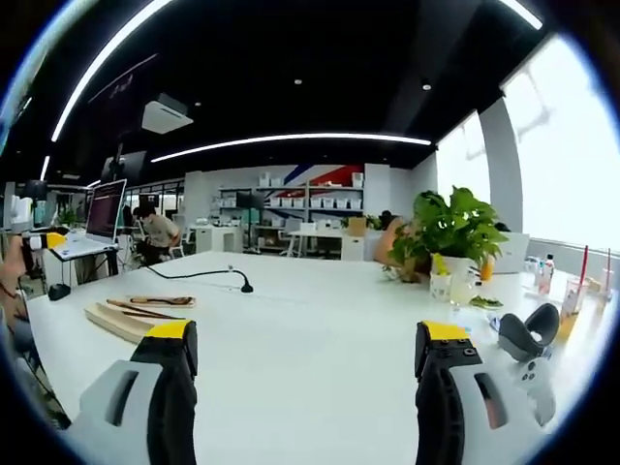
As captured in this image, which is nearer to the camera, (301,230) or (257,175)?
(301,230)

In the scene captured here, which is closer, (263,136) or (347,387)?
(347,387)

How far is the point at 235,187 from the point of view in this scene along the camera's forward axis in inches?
206.32

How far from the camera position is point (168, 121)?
7.575 ft

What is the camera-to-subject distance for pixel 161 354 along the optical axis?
0.198ft

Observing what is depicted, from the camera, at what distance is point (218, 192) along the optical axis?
17.104ft

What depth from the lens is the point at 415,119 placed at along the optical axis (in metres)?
2.76

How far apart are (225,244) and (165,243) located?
161.8cm

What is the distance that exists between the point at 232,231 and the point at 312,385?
13.195ft

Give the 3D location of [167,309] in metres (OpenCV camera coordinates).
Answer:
(-0.339, 0.188, 0.382)

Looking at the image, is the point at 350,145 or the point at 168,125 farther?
the point at 350,145

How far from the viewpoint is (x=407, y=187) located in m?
4.78

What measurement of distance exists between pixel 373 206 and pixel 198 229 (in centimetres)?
395.0

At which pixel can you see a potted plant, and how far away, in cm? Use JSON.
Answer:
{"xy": [450, 228], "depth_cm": 53.4}

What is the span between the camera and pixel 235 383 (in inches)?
8.32

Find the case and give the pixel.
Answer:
[108,323]

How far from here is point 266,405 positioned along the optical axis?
17.8 centimetres

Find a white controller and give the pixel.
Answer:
(536,384)

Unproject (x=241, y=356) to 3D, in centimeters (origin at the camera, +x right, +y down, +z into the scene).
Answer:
(-10.7, 20.4, 27.6)

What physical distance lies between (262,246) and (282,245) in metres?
0.54
